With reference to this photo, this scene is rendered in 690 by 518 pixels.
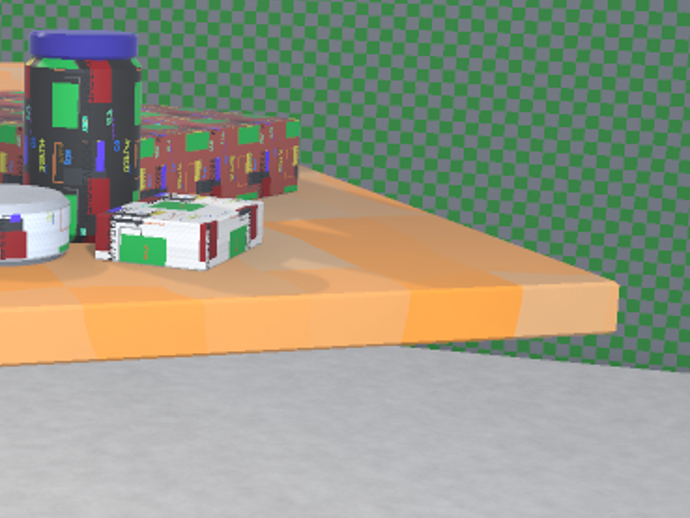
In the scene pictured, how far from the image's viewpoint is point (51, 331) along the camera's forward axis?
0.731 metres

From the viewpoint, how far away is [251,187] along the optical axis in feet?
3.548

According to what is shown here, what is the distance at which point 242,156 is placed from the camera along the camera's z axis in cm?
106.6

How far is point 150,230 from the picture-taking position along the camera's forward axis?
0.833 metres

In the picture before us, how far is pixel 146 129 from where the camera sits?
1.016 metres

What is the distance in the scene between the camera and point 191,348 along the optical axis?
2.502 ft

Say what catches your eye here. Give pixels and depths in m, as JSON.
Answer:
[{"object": "jar", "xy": [83, 122], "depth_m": 0.873}]

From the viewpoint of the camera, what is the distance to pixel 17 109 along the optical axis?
1118 mm

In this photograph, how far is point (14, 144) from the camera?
1016 mm
